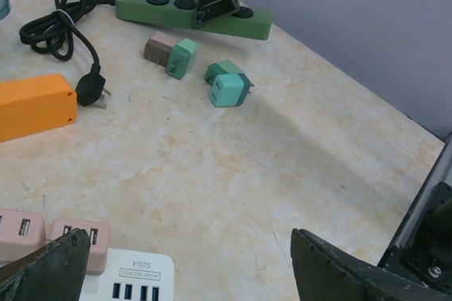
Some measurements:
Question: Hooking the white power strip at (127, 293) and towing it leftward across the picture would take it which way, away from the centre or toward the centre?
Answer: away from the centre

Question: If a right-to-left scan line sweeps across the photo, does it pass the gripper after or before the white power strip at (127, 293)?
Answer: before

